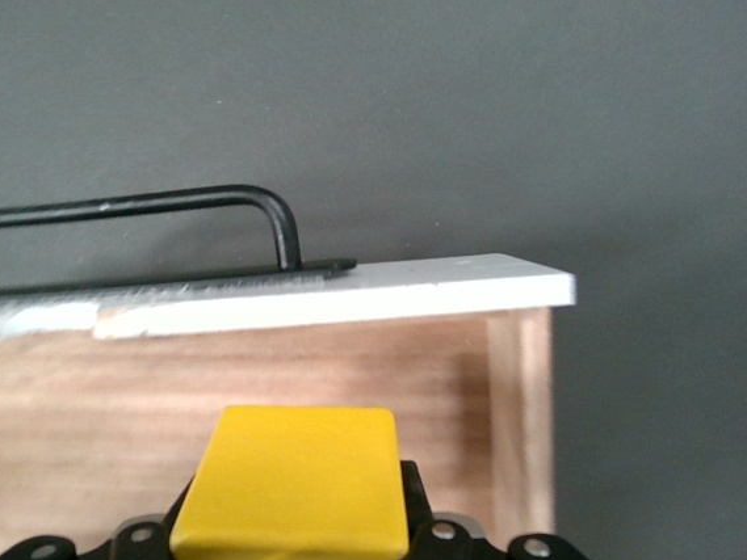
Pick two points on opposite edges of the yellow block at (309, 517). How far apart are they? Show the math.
True span ≈ 5.1 cm
Endpoints: (177, 517), (405, 517)
Span in the image = 405 - 177 = 228 px
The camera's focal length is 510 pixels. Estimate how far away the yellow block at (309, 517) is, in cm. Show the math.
Depth = focal length · true span / span in the image = 510 · 5.1 / 228 = 11.4 cm
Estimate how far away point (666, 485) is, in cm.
35.2
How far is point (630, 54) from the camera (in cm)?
29.5
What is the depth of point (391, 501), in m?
0.12
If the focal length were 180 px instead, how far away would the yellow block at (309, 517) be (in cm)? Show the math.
Depth = focal length · true span / span in the image = 180 · 5.1 / 228 = 4.0 cm
